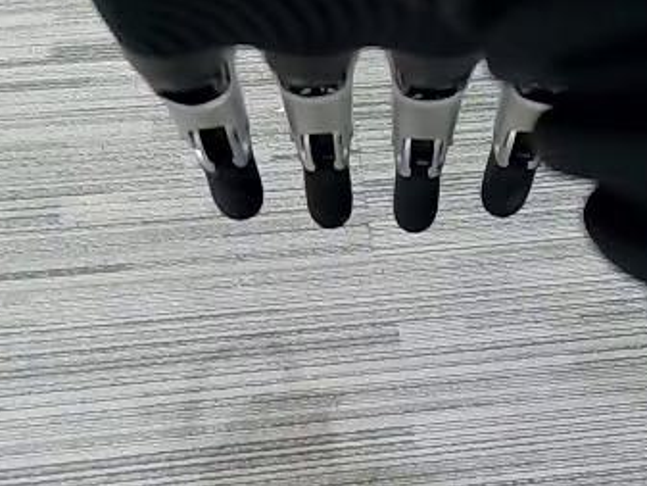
Prompt: Which of the surface at <267, 27> and the surface at <488, 461> is the camera farther from?
Response: surface at <488, 461>

Prompt: Work out how far the surface at <267, 27> is from the surface at <488, 461>. Give it in inches. A rough figure will do. Just the number.
Response: 22

Prompt: The surface at <642, 352> is how far from the surface at <250, 246> in inches? A rough figure will do. Just the number.
Response: 18

Prompt: What depth does the camera see the surface at <214, 148> at in inches? A rough figure will do. Just the number.
Response: 6

Prompt: Estimate depth: the surface at <444, 2>. Give it in inches. A rough figure will do. Just the number.
Response: 2

Prompt: how far between the surface at <214, 148> and the surface at <457, 269>
Give it in inches. A rough figure will do. Just the number.
Response: 21

Prompt: I wonder if the surface at <250, 246> is further away from the camera than the surface at <642, 352>.
Response: yes

